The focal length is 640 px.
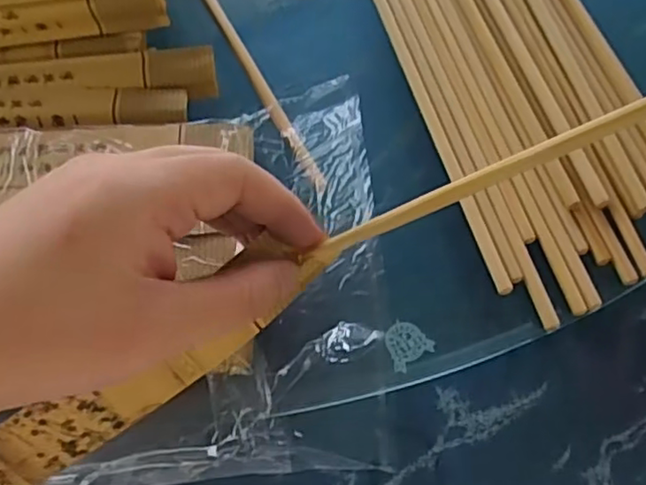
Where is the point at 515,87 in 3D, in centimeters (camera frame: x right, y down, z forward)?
(10.4, -8.4, 33.7)

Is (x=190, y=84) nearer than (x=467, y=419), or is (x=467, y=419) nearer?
(x=467, y=419)

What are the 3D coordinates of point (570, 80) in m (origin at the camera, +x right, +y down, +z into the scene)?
(0.133, -0.088, 0.333)

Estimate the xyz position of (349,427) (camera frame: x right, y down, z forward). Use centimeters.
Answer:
(1.2, 8.0, 27.4)

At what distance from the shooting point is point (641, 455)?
301 millimetres

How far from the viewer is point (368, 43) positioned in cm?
37.3

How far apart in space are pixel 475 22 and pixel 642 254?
0.16 meters

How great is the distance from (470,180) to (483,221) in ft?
0.26

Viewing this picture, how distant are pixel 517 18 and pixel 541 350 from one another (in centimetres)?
18.8

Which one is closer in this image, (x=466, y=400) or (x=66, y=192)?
(x=66, y=192)

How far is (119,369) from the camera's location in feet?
0.69

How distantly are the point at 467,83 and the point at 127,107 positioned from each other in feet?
0.60

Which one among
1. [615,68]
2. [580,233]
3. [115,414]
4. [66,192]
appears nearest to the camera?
[66,192]

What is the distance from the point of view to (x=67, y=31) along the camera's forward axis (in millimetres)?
352

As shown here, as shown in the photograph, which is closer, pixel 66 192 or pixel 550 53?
pixel 66 192

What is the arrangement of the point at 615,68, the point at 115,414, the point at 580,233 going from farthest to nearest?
the point at 615,68
the point at 580,233
the point at 115,414

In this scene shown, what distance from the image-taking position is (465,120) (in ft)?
1.09

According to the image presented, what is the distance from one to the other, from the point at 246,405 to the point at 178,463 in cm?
3.6

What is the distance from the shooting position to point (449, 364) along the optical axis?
0.29 m

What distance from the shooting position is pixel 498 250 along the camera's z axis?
30.3 centimetres

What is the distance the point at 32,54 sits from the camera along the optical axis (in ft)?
1.16

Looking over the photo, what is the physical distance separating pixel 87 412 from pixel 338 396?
0.332 feet

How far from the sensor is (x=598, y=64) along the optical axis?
338 mm
